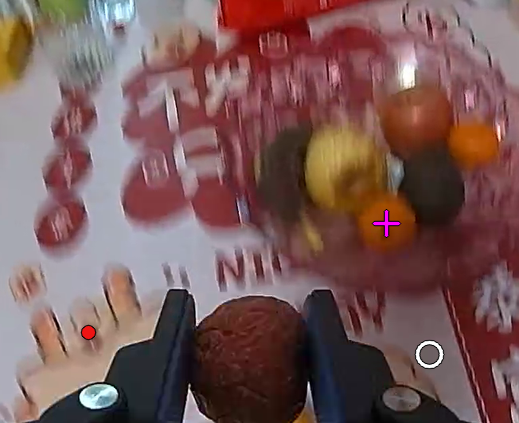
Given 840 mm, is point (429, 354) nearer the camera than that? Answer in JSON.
{"answer": true}

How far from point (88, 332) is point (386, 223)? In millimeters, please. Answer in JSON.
{"answer_mm": 254}

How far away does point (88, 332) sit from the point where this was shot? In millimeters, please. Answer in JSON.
{"answer_mm": 381}

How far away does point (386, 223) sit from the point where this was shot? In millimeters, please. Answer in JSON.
{"answer_mm": 349}

